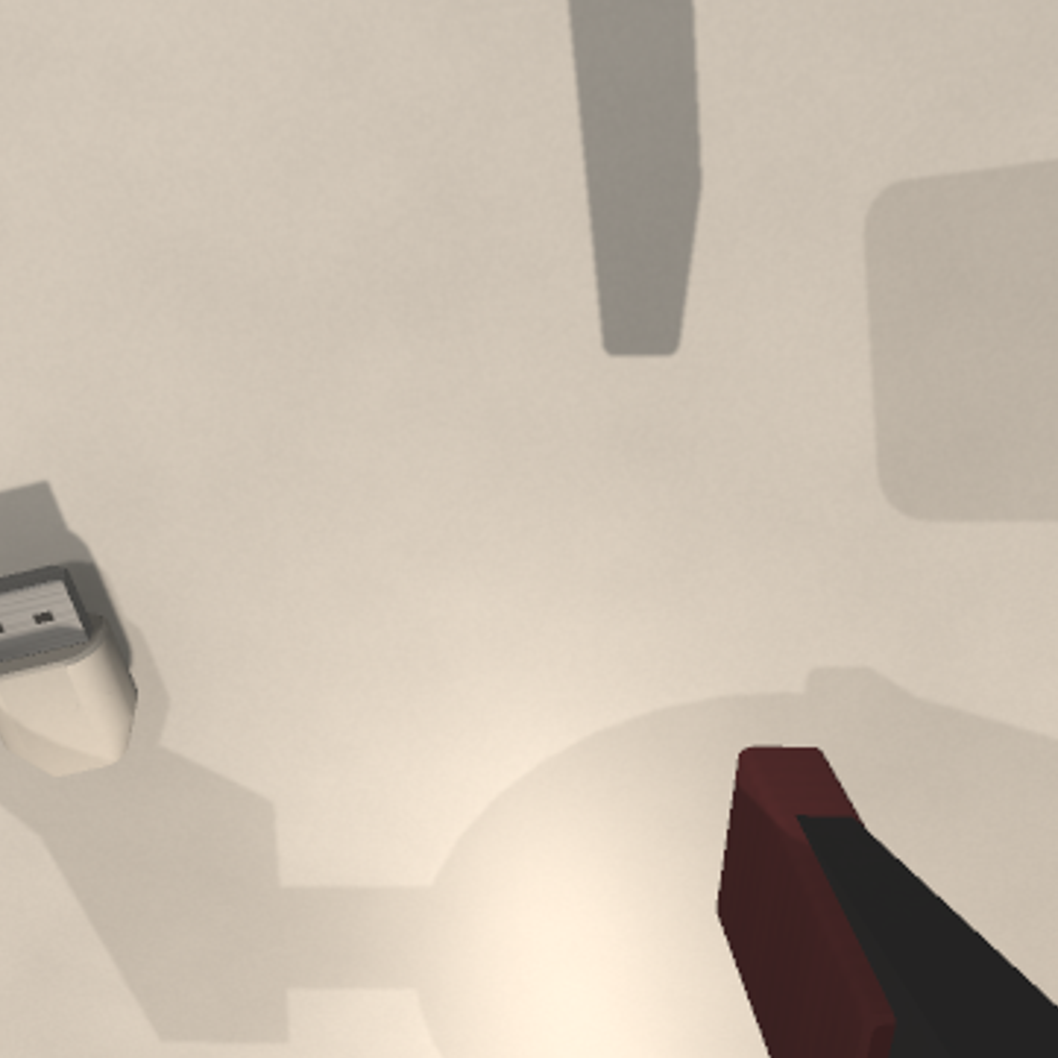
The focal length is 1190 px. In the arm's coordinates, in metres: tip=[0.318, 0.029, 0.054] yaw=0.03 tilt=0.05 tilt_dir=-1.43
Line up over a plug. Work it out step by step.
Plug: pixel (48, 669)
Going straight down, the gripper lands at: (278, 622)
Offset right in the image ≈ -0.026 m
Offset up in the image ≈ 0.001 m
Image right, in the arm's axes = (cos(yaw), sin(yaw)) = (cos(0.03), sin(0.03)) = (1.000, 0.030)
Image up, in the arm's axes = (-sin(yaw), cos(yaw)) = (-0.030, 1.000)
Move = offset right × image right + offset up × image up = -0.026 × (1.000, 0.030) + 0.001 × (-0.030, 1.000) = (-0.026, 0.000) m
Goal = tip + move = (0.318, 0.029) + (-0.026, 0.000) = (0.292, 0.029) m
Distance to move = √((-0.026)² + 0.000²) = 0.026 m
Already lined up (within 0.02 m)? 0.026 ≥ 0.02, so no
